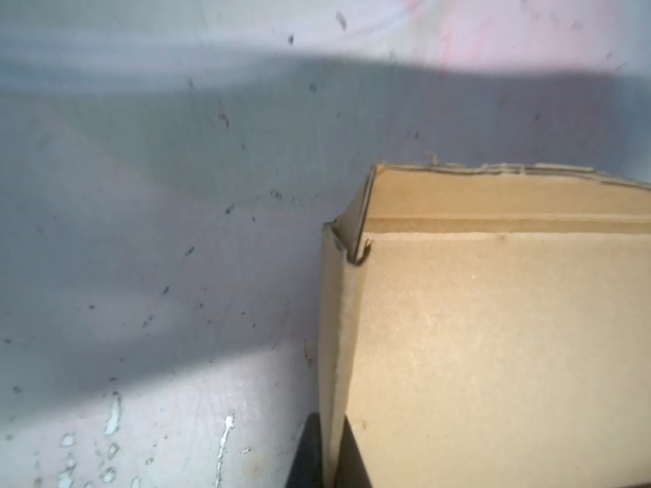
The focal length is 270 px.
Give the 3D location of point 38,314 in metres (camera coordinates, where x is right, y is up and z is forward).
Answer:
(-0.102, -0.023, 0.096)

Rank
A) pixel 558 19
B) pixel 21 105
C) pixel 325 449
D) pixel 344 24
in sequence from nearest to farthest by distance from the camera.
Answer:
pixel 325 449, pixel 21 105, pixel 344 24, pixel 558 19

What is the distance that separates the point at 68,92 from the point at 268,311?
0.103 metres

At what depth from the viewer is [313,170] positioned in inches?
5.15

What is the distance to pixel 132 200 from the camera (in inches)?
4.12

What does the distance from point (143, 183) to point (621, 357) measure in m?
0.255

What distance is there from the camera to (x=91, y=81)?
9.9 centimetres

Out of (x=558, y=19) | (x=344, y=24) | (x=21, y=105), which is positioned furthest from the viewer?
(x=558, y=19)

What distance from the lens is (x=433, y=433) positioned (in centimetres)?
13.6

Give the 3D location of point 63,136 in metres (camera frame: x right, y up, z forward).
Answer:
(-0.090, 0.034, 0.096)

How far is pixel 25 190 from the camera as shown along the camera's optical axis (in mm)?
93

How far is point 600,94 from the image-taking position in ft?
0.711

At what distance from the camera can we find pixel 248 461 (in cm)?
12.7

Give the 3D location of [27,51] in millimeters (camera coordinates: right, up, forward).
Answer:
(-96, 58, 92)

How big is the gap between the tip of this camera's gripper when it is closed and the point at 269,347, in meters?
0.045

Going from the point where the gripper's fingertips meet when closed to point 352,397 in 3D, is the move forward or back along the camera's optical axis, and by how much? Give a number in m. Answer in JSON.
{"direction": "forward", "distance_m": 0.040}

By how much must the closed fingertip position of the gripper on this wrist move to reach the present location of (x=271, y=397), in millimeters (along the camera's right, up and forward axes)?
(-27, -14, 37)

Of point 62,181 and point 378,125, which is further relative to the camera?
point 378,125

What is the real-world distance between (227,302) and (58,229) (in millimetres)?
63

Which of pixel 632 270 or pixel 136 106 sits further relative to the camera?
pixel 632 270

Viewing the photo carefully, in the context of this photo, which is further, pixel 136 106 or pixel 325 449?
pixel 136 106

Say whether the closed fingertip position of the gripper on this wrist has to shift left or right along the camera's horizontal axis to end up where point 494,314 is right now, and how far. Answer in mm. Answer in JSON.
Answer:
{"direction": "right", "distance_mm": 83}

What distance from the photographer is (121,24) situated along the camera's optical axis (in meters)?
0.101

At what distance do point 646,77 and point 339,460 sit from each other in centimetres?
36.8

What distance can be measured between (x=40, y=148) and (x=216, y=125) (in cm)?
5.7

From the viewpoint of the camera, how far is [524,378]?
5.54 inches

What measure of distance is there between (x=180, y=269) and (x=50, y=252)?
41 millimetres
